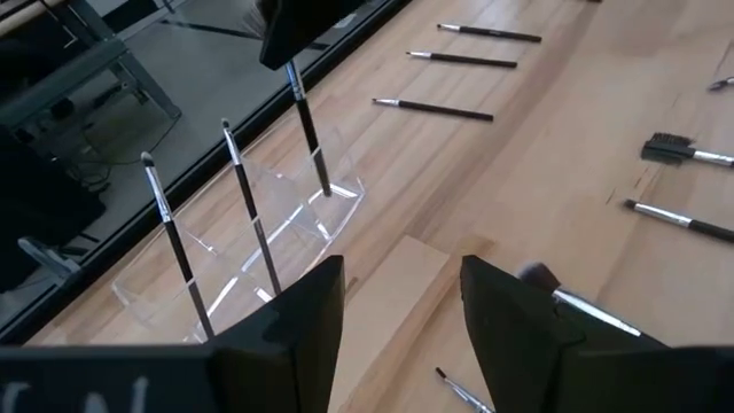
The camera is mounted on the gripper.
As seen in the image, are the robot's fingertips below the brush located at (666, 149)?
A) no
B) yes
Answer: B) yes
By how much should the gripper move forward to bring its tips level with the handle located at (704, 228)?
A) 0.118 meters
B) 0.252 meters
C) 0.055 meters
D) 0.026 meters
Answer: A) 0.118 meters
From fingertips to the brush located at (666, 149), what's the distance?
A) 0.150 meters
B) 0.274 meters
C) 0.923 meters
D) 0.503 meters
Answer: B) 0.274 meters
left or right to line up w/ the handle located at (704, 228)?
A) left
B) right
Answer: B) right
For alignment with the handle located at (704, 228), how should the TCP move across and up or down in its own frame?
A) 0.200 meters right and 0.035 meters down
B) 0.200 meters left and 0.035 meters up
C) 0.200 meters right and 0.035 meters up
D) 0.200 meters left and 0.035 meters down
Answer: A) 0.200 meters right and 0.035 meters down
